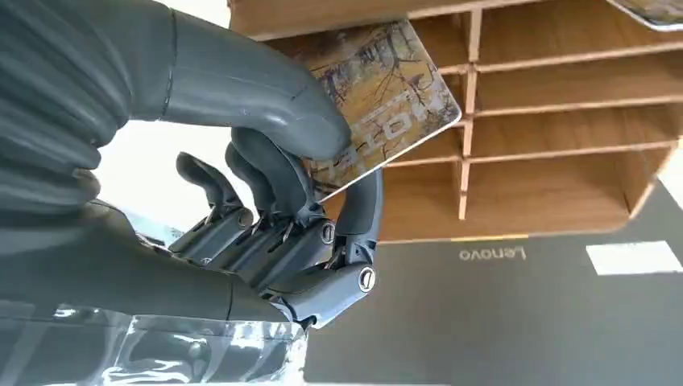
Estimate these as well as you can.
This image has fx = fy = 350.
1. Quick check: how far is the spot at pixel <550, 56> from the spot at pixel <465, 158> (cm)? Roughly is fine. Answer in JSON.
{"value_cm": 6}
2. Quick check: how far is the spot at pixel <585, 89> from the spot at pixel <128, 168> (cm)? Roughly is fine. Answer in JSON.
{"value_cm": 46}
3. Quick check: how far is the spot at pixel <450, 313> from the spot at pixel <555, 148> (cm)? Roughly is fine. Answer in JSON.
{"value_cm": 19}
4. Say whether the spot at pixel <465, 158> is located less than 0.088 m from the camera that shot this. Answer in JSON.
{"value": false}
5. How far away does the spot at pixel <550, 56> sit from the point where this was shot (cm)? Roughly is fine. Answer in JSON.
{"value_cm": 14}
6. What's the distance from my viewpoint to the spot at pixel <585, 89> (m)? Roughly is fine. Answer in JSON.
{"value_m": 0.16}
